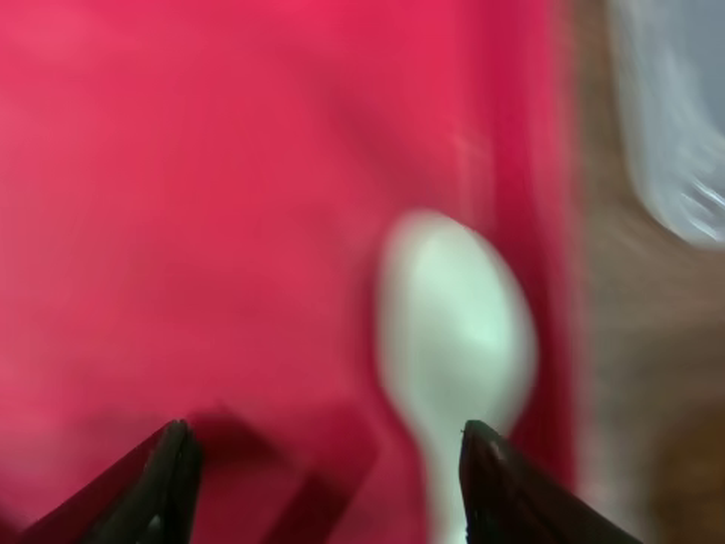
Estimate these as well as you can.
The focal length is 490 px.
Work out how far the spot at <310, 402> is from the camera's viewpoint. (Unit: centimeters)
approximately 11 centimeters
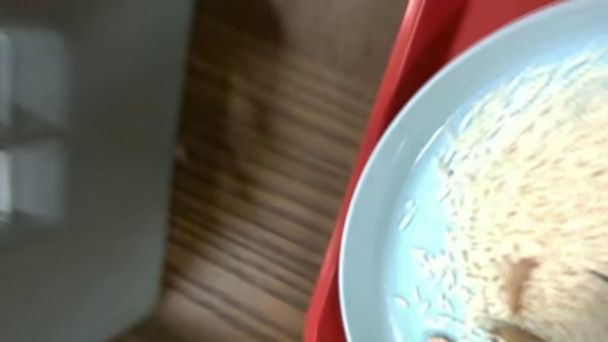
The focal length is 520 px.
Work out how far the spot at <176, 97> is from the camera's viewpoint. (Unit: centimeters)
approximately 20 centimeters
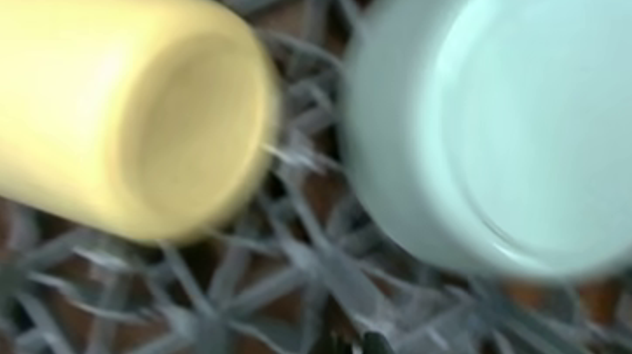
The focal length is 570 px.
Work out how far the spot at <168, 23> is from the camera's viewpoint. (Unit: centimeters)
approximately 13 centimeters
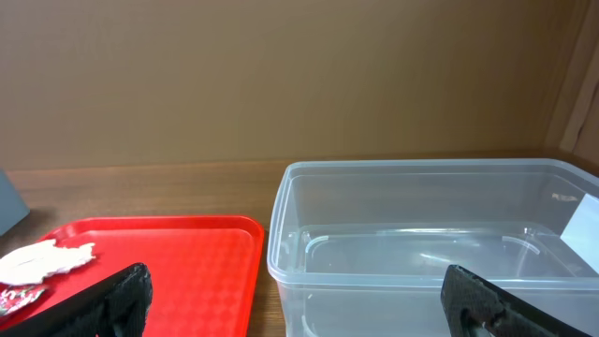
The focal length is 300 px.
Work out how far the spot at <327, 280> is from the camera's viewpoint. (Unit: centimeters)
approximately 21 centimeters
